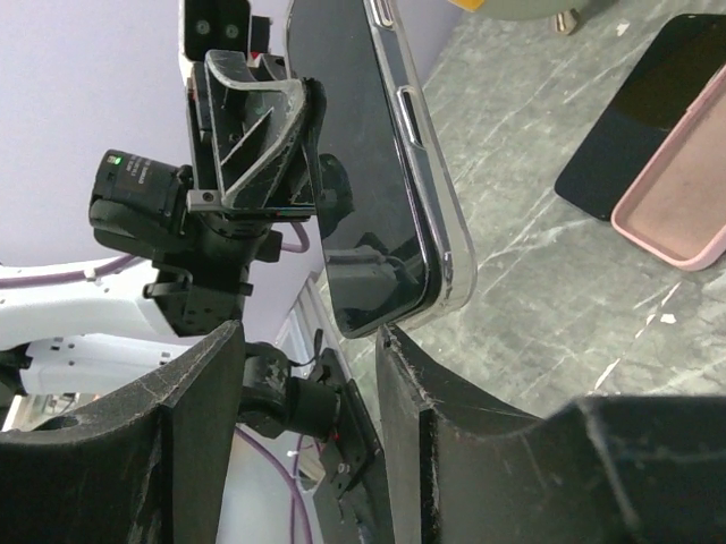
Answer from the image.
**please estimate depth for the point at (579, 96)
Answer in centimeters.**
approximately 43.3 cm

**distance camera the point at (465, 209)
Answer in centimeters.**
approximately 52.2 cm

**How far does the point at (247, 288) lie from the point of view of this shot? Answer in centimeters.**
approximately 38.9 cm

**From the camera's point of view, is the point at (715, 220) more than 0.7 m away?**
nope

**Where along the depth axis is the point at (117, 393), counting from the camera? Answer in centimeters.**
approximately 8.3 cm

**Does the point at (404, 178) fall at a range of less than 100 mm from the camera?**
nope

